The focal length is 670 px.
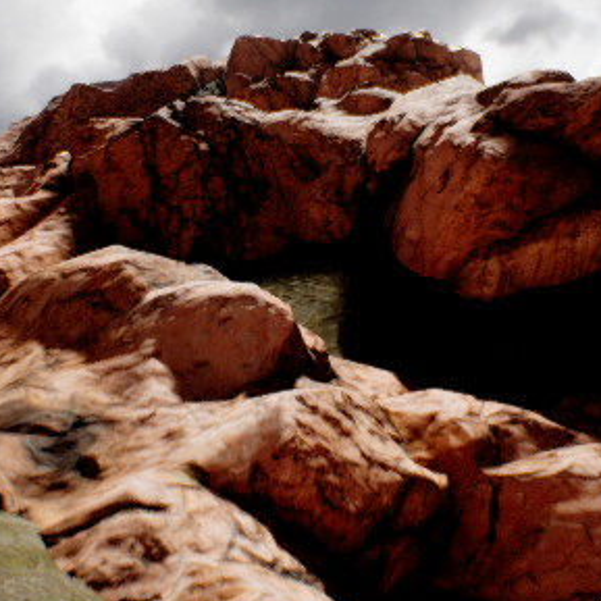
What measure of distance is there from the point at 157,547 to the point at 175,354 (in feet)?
22.8

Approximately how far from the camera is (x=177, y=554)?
12.1 m

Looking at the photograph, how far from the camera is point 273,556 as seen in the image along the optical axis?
1326 centimetres

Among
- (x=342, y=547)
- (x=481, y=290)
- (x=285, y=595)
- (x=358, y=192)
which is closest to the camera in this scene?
(x=285, y=595)

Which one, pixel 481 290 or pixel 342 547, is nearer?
pixel 342 547

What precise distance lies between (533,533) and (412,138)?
21551 millimetres

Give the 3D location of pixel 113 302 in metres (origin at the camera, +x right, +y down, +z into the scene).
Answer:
(-5.65, -0.05, 20.19)

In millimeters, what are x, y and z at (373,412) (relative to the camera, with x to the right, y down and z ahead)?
(2016, 2985, 19131)

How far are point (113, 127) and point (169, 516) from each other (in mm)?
36080

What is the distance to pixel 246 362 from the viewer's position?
17.8 metres

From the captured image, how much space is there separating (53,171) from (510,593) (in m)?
40.0

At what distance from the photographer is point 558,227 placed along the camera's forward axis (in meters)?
27.3

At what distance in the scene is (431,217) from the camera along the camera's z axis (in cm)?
3075

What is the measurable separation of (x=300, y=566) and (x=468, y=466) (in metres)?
6.66

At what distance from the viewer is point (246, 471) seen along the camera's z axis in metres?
14.7

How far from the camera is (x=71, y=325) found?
20071 mm

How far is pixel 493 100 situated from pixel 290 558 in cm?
2421

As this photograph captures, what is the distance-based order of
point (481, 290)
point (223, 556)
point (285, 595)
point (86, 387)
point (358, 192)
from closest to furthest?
point (285, 595) → point (223, 556) → point (86, 387) → point (481, 290) → point (358, 192)

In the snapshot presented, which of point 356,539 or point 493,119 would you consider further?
point 493,119

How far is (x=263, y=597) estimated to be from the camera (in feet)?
34.9

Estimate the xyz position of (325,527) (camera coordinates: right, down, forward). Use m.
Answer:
(0.53, 4.73, 15.09)

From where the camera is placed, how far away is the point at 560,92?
2884 centimetres

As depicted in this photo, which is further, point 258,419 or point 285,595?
point 258,419
